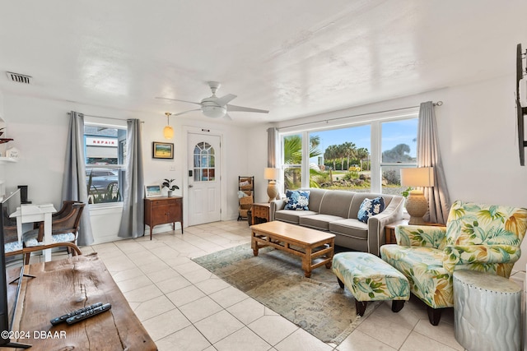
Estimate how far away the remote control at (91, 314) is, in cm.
103.3
